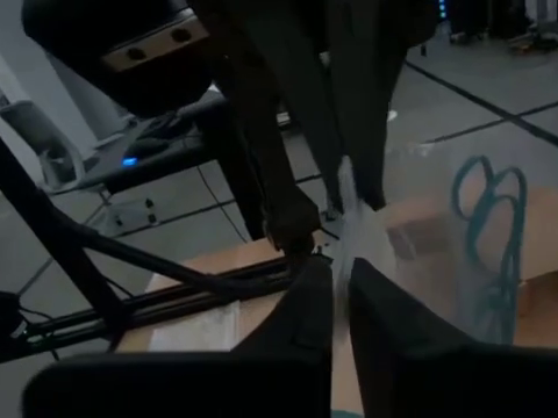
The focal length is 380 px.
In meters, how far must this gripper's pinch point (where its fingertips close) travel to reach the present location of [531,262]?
0.439

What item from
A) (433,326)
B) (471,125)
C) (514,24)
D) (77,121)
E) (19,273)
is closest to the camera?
(433,326)

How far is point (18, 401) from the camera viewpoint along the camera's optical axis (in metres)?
1.696

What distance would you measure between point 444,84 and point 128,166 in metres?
3.200

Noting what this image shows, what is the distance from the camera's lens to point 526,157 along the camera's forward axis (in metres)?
1.965

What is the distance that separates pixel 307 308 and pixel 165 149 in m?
0.946

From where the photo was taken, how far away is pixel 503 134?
2263 millimetres

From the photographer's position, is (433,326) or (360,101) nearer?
(433,326)

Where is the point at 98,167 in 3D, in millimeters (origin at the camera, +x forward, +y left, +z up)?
(1042, 486, 111)

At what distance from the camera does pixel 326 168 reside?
9.8 cm

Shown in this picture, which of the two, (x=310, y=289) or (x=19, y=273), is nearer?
(x=310, y=289)

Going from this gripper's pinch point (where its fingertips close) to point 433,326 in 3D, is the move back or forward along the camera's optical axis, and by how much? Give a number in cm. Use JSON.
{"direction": "back", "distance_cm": 4.6}

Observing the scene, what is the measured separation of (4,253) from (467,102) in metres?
3.988

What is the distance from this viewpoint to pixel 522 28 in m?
3.318

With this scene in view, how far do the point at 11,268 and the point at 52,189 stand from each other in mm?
845

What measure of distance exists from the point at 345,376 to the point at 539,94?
2.883 m

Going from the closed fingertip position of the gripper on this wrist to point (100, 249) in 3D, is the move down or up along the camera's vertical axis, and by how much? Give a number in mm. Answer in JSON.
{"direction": "down", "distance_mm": 46}

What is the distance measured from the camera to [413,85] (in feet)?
11.739

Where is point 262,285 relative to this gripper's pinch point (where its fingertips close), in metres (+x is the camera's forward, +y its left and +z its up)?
(0.544, 0.044, -0.112)

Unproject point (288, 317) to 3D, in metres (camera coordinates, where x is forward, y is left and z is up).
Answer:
(0.068, -0.002, -0.020)

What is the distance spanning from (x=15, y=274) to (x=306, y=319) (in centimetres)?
340.5

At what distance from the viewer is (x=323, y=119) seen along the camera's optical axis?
3.92 inches

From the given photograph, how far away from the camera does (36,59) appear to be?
14.242ft

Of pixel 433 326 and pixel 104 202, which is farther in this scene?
pixel 104 202

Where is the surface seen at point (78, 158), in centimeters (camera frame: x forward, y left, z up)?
(261.6, 135.3, 34.2)

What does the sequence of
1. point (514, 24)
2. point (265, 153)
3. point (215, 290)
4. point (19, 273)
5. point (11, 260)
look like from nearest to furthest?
1. point (265, 153)
2. point (215, 290)
3. point (19, 273)
4. point (11, 260)
5. point (514, 24)

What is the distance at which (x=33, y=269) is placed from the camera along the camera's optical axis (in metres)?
2.820
